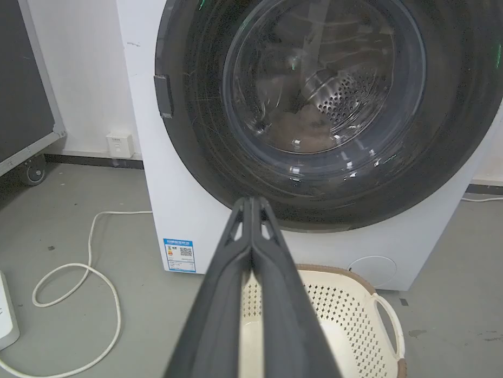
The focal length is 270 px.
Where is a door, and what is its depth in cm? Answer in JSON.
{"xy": [203, 136], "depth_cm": 44.4}
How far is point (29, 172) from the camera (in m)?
1.001
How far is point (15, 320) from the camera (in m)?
0.567
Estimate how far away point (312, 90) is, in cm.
45.1
